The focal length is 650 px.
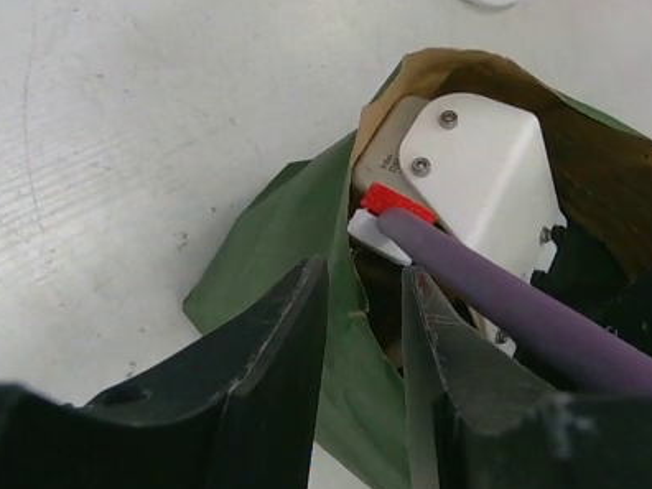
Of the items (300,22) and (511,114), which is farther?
(300,22)

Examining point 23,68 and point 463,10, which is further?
point 463,10

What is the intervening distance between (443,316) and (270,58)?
13.66 inches

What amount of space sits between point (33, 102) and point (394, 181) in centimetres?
26.8

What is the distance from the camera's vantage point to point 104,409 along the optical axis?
2.77 inches

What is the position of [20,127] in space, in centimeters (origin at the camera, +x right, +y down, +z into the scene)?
(-16.8, -6.5, 36.7)

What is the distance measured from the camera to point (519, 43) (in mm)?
500

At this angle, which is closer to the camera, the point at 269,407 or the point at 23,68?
the point at 269,407

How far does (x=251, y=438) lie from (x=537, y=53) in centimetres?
50.1

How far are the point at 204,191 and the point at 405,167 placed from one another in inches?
9.51

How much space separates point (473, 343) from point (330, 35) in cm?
37.7

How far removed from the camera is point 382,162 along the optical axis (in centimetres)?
18.7

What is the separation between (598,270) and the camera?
23.9 cm

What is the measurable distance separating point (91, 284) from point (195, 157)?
95mm

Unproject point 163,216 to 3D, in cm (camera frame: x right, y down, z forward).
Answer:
(-9.6, -1.7, 39.6)

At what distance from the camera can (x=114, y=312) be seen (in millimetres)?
385

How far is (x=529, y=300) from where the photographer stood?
0.402 feet

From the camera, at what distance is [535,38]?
0.506 meters

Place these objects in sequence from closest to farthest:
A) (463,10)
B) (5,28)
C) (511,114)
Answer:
1. (511,114)
2. (5,28)
3. (463,10)

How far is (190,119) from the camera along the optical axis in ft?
1.319

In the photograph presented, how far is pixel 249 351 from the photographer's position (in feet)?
0.307

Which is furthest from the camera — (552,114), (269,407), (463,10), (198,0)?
(463,10)

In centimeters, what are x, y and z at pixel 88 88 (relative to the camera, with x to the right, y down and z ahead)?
(-13.7, -9.1, 38.1)
